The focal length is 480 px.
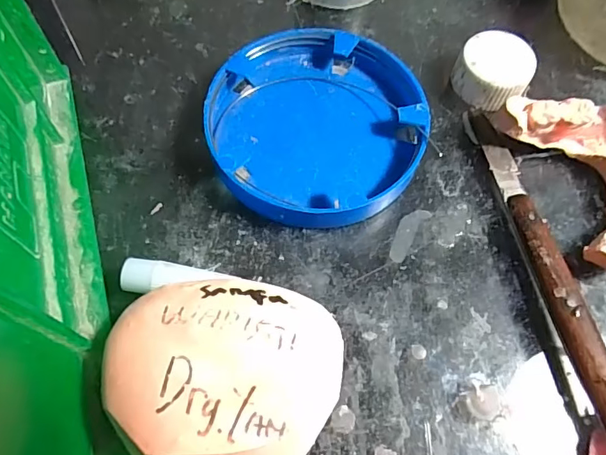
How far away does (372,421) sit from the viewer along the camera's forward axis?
14.5 cm

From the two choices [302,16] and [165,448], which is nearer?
[165,448]

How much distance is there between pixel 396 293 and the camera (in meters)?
0.159

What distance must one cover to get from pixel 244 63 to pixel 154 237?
7.5 cm

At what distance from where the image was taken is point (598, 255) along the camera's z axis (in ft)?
0.506

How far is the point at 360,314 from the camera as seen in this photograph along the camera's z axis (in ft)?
0.508

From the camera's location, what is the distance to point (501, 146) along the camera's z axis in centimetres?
18.0

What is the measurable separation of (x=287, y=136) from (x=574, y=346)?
0.118 meters

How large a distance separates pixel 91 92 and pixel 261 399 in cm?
14.2

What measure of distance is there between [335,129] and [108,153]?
0.086m

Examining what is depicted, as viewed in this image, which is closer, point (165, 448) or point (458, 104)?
point (165, 448)

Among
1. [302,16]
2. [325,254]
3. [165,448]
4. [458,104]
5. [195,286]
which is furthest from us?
[302,16]

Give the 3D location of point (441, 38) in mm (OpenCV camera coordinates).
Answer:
(60, -83, 208)

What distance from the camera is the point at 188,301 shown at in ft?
0.433

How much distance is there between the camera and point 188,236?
0.542 feet

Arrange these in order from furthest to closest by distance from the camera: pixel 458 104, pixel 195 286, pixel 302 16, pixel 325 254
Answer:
pixel 302 16 > pixel 458 104 > pixel 325 254 > pixel 195 286

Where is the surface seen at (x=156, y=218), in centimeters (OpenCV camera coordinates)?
(-5.2, -0.3, 16.8)

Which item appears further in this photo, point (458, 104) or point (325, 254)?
point (458, 104)

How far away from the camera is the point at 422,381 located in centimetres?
14.9

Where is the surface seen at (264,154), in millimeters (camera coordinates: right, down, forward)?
(-14, -27, 177)

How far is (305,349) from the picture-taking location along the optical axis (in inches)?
5.01

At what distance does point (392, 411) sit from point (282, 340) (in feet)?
0.155

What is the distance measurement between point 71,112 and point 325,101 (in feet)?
0.317
